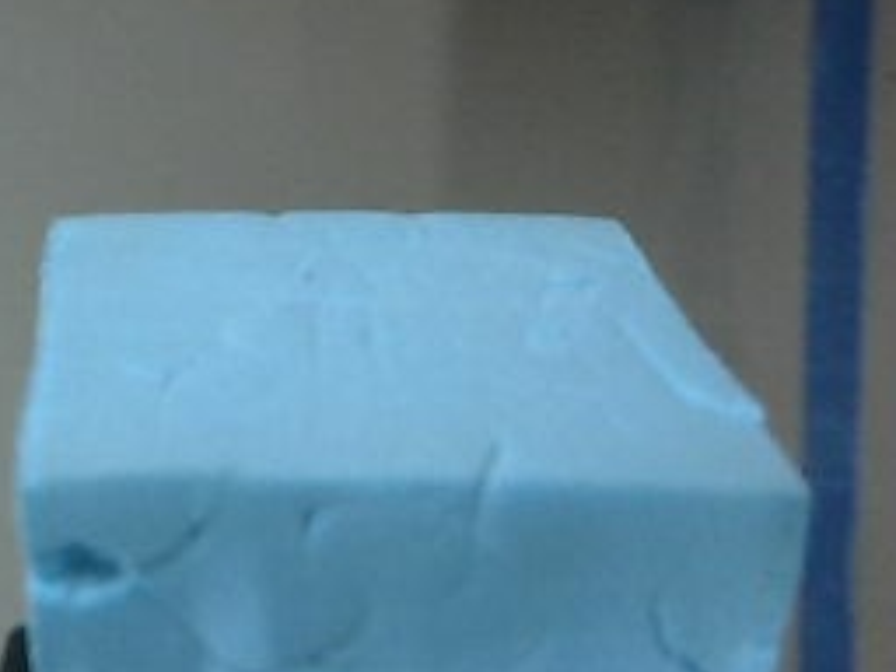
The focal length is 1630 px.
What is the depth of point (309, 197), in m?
0.281
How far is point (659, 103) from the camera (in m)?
0.275
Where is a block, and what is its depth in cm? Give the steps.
Pixel: (414, 533)
Edges: (29, 588), (792, 588)
Apparent size = 792 − 29 = 763 px
Physical size ≈ 5.6 cm
Depth = focal length × physical size ÷ apparent size = 1630 × 5.6 ÷ 763 = 12.0 cm
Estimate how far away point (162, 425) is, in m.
0.125
